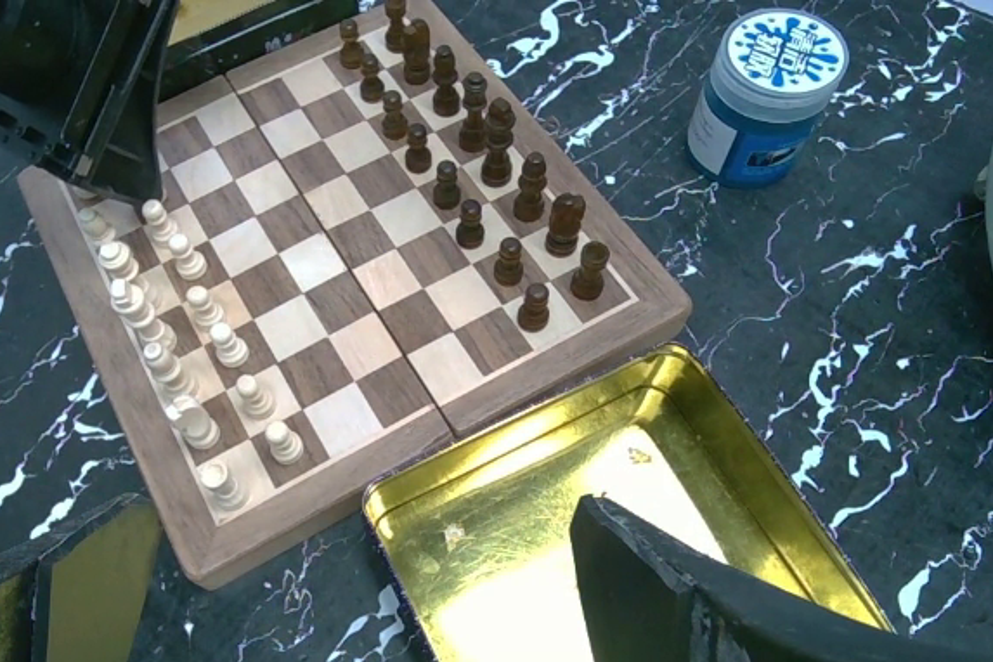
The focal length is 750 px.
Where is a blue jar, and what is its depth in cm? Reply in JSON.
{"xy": [777, 70], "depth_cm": 38.5}
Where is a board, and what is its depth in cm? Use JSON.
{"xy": [368, 311], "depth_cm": 39.7}
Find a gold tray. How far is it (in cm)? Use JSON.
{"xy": [643, 441], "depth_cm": 37.8}
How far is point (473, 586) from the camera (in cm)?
35.8
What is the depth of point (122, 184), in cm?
39.1
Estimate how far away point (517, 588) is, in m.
0.356
